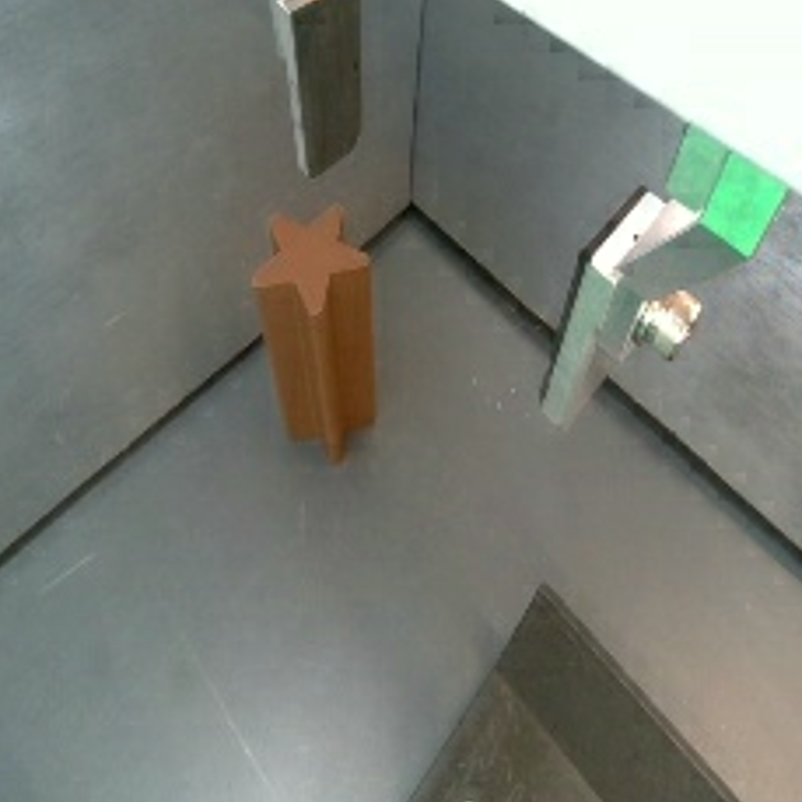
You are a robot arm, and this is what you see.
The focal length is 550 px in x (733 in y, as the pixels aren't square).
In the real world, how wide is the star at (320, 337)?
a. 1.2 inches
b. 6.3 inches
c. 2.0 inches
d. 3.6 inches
c
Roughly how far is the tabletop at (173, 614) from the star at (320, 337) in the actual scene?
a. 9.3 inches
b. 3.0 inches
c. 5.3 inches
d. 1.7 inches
c
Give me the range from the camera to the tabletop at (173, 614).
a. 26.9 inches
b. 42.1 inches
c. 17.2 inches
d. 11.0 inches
d
